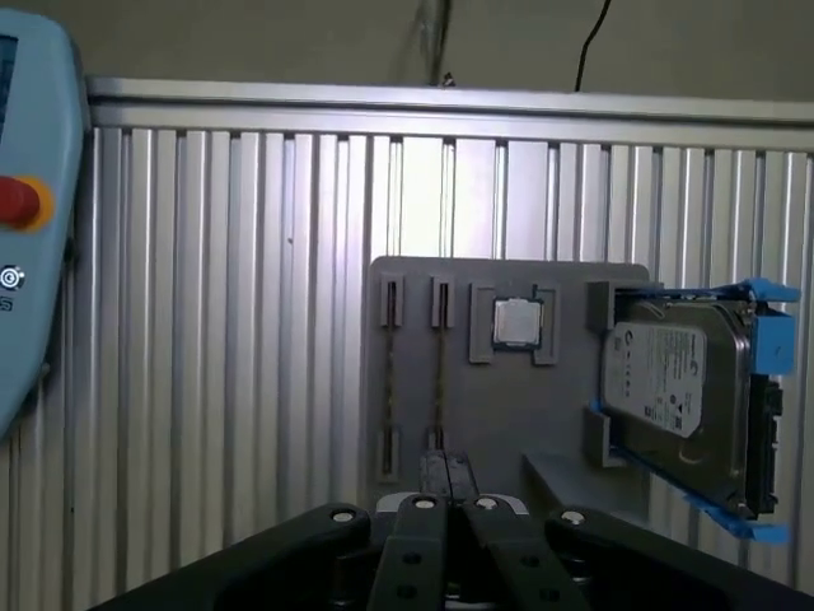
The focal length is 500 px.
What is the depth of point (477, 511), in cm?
11.3
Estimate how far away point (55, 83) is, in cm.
32.6
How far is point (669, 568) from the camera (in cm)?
8.7
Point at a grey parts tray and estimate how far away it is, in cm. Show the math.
Position in the image: (485, 376)
Edges: (366, 381), (598, 387)
Apparent size = √((598 − 366)² + (387 − 381)²) = 232 px
Real size ≈ 17.2 cm
Depth = focal length × real size / apparent size = 500 × 17.2 / 232 = 37.1 cm
